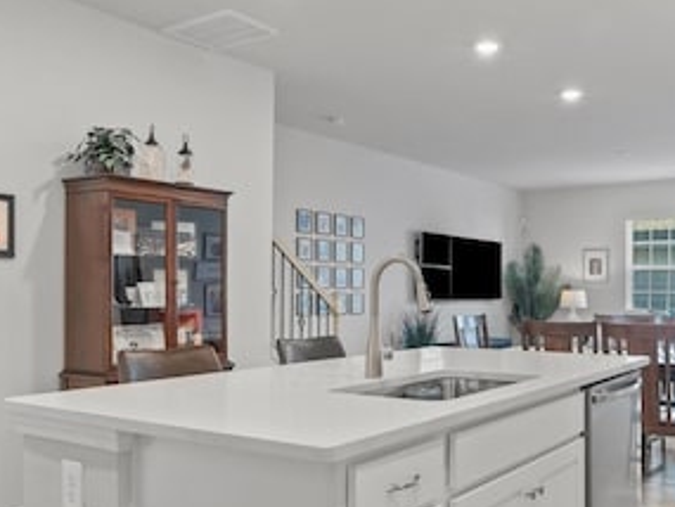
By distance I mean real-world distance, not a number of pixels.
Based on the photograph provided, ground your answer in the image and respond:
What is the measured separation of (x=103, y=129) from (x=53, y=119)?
0.23 metres

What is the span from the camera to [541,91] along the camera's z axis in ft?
17.8

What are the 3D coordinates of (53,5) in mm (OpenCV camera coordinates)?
(-1410, -1251, 4026)

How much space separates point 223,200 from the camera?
175 inches

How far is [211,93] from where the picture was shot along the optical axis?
4803 millimetres

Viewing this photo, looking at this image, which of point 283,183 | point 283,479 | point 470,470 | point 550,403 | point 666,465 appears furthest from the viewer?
point 283,183

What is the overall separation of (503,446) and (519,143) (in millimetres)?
5789

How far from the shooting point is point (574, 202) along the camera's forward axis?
33.2 ft

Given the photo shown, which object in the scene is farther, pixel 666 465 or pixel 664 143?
pixel 664 143

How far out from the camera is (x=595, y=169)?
8.60 m

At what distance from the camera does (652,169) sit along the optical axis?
8.46 m

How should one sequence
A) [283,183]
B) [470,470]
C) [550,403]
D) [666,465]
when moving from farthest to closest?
[283,183]
[666,465]
[550,403]
[470,470]

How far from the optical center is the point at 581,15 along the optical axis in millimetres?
3912

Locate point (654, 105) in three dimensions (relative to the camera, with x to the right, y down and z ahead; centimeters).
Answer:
(257, -119, 563)

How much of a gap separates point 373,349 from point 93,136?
225 cm

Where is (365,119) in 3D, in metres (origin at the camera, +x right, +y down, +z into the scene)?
(0.28, -1.16, 6.47)

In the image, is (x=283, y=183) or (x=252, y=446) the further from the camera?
(x=283, y=183)

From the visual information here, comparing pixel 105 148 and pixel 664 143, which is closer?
pixel 105 148

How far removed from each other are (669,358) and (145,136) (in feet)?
10.6

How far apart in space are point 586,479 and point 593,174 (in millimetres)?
7254

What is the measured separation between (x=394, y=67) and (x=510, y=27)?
1034 mm

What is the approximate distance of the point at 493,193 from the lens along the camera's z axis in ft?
32.6

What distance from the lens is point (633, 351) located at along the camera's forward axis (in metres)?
3.92
